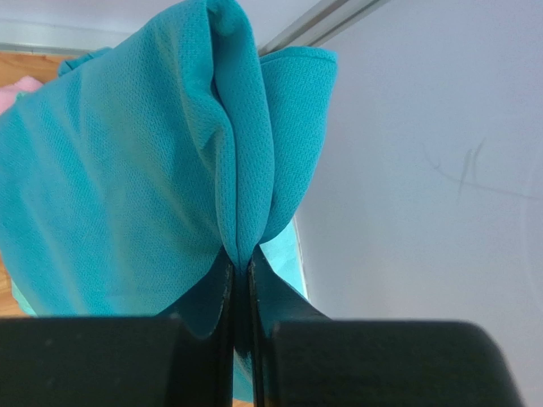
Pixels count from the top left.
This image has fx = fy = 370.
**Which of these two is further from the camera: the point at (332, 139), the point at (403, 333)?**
I'd go with the point at (332, 139).

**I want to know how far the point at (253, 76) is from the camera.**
Roughly 0.116 m.

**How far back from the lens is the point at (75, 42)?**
I'd say 0.340 m.

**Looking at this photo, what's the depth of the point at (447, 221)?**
The point at (447, 221) sits about 0.359 m away.

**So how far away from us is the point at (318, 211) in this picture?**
0.485 m, roughly.

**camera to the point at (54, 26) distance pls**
0.328 m, roughly.

